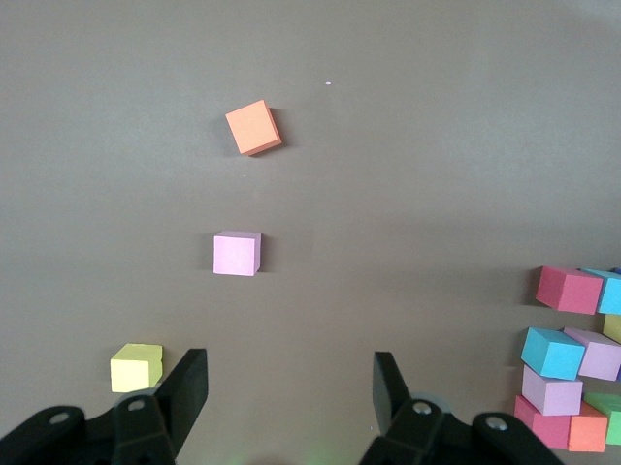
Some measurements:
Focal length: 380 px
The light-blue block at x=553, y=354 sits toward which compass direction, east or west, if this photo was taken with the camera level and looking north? east
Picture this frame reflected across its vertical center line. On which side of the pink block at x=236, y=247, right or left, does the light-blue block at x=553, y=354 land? left
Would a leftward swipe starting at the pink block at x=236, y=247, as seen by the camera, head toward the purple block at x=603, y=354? no
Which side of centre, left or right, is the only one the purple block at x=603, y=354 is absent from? left
